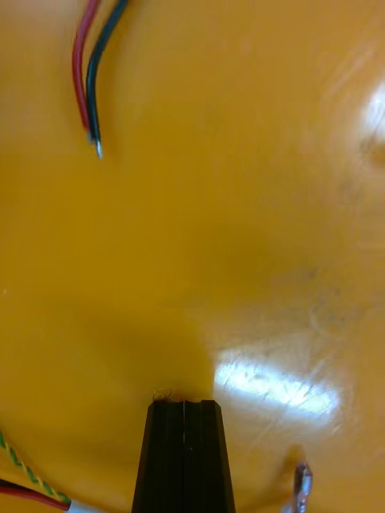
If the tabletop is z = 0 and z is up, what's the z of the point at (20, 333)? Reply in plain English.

Measured up from the tabletop, the point at (20, 333) is at 0.0 inches.

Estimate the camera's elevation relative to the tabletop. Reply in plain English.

The camera is 3.1 inches above the tabletop.

